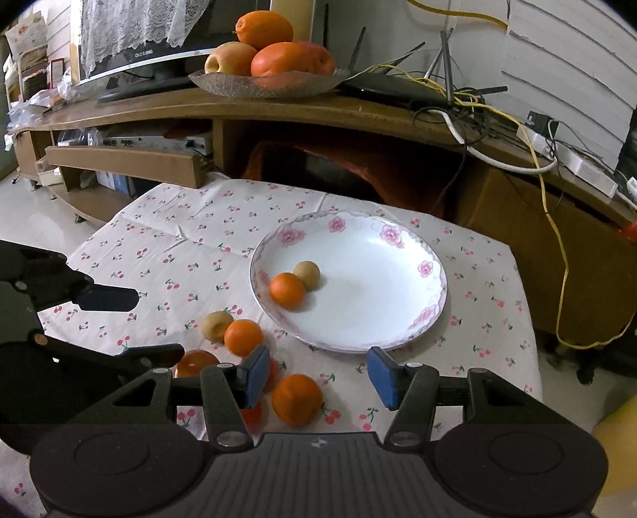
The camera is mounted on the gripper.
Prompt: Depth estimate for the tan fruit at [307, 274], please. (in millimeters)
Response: Around 273 mm.

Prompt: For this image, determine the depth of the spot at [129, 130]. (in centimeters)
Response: 48.6 cm, roughly.

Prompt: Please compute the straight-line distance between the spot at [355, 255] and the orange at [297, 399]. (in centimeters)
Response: Roughly 17.9 cm.

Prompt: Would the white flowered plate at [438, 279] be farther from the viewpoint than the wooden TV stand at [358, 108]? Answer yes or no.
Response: No.

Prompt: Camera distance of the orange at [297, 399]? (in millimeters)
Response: Maybe 183 mm.

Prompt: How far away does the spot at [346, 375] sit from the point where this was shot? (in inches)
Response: The spot at [346, 375] sits about 8.9 in away.

